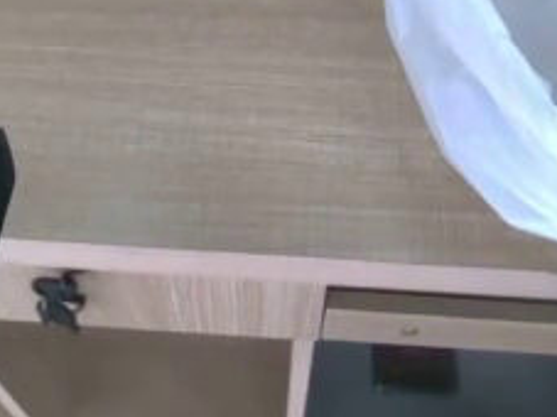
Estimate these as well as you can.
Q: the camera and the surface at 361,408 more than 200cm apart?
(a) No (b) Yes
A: a
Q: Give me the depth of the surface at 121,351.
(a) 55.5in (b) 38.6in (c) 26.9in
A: b
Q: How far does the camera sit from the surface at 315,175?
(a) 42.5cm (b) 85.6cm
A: a
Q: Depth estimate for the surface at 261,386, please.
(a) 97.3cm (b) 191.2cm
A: a
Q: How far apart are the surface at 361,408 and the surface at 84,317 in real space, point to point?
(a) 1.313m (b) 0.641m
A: b
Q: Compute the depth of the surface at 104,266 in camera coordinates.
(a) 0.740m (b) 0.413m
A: b
